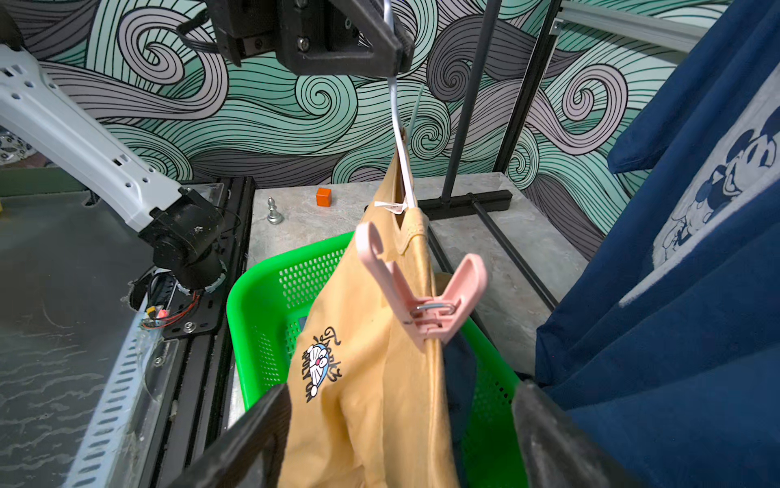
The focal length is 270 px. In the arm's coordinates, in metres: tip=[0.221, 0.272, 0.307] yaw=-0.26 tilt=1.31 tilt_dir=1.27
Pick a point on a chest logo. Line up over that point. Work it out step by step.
Chest logo: at (319, 367)
Spot straight below the gripper: below the picture
Offset right in the picture ≈ -0.049 m
Offset up in the picture ≈ 0.072 m
Picture right, in the arm's axes = (cos(yaw), sin(yaw)) = (cos(-0.26), sin(-0.26)) = (0.966, -0.257)
Picture up, in the arm's axes = (-sin(yaw), cos(yaw)) = (0.257, 0.966)
Move = offset right · picture right + offset up · picture up = -0.049 · (0.966, -0.257) + 0.072 · (0.257, 0.966) = (-0.029, 0.082) m
Target = tip + move = (0.221, 0.272) + (-0.029, 0.082) = (0.192, 0.354) m
Length of the move = √((-0.029)² + 0.082²) = 0.087 m
Lined up before the move (within 0.02 m)? 0.087 ≥ 0.02, so no
